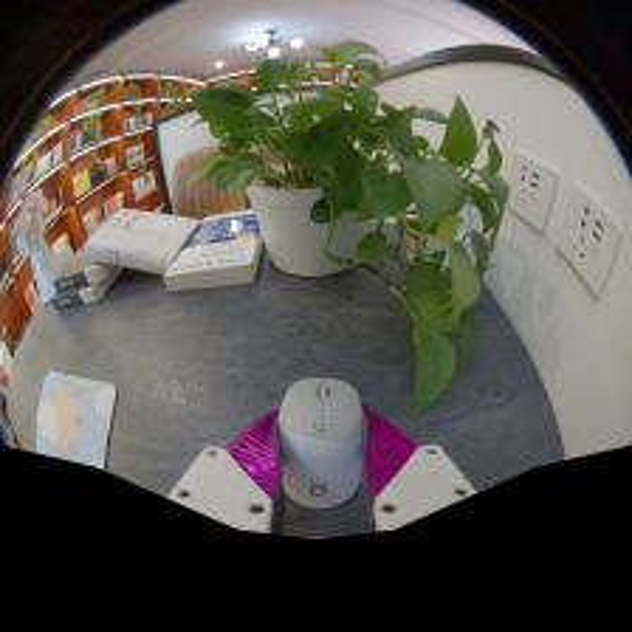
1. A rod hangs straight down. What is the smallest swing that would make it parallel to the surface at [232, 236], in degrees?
89
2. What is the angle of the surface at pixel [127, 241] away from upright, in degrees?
68
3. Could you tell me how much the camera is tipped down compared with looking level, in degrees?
46
